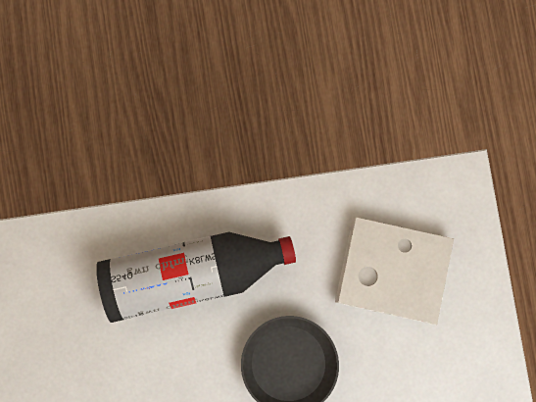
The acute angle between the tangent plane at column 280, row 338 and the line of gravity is 90°.
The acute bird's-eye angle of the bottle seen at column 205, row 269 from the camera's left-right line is 13°.
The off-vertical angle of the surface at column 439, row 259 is 90°.
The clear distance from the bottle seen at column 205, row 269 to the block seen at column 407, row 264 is 2 inches.
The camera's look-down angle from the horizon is 81°.
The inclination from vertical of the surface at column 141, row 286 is 81°.
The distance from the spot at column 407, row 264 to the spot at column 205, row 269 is 9 inches.
